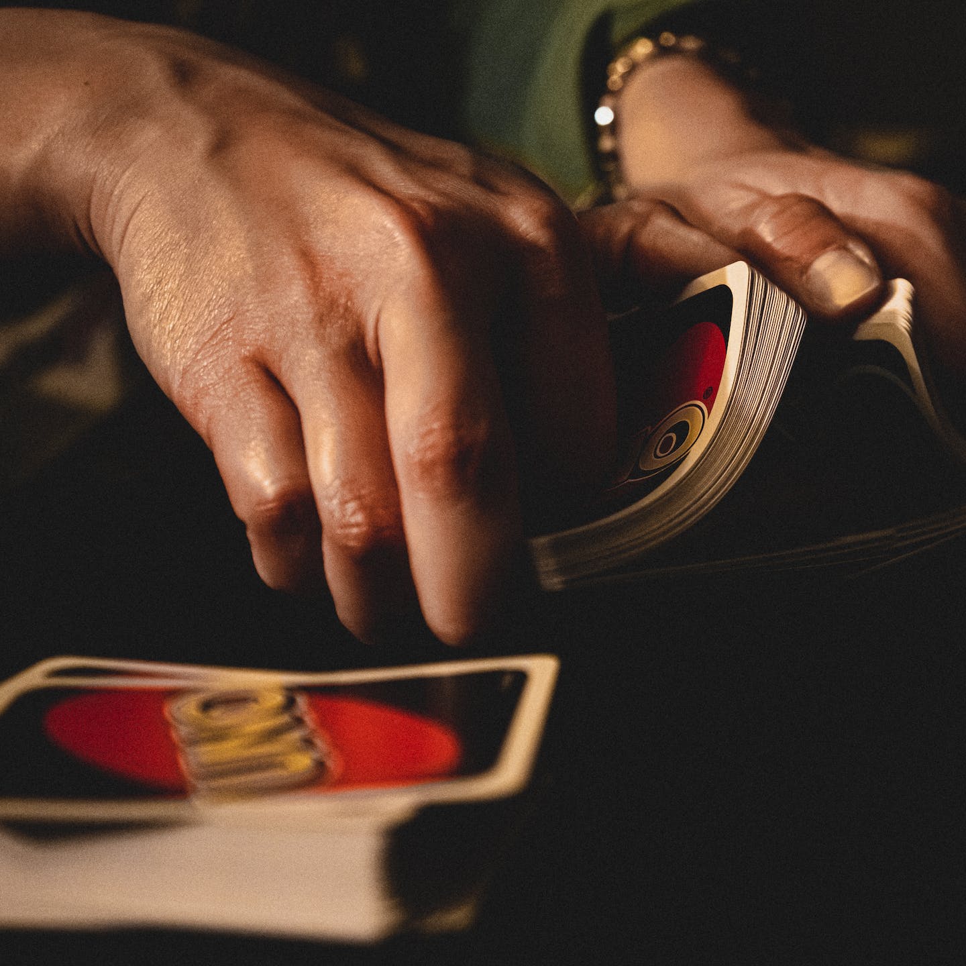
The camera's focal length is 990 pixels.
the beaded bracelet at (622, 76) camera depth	0.244 m
